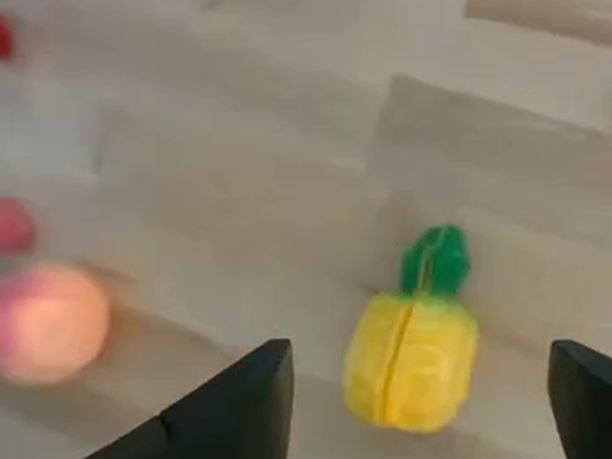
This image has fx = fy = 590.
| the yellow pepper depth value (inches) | 8 |
